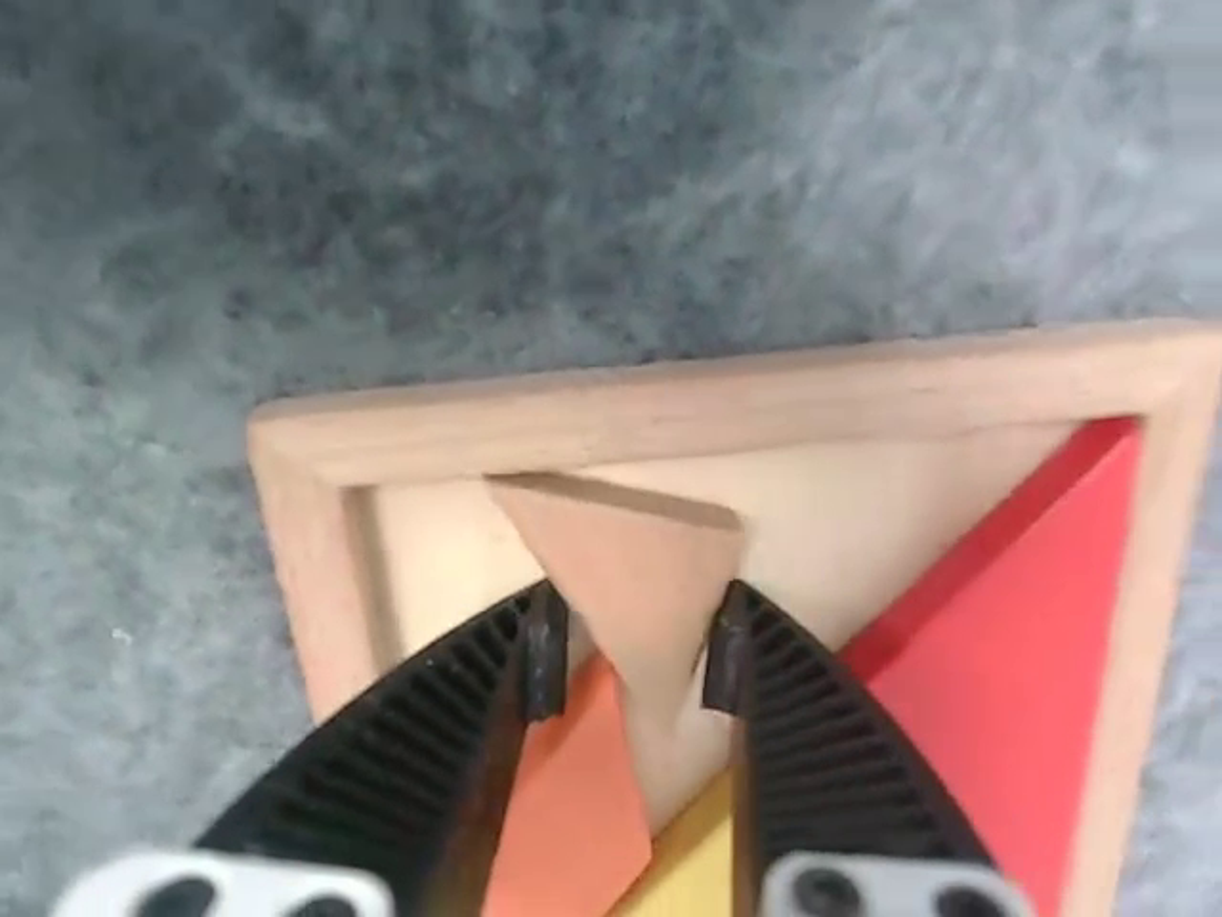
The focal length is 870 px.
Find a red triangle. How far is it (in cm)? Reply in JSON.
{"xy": [986, 660], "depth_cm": 12.1}
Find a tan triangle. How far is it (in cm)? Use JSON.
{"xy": [642, 562], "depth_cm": 11.2}
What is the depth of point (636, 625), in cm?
11.5
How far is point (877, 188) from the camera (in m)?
0.101
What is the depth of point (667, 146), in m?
0.097
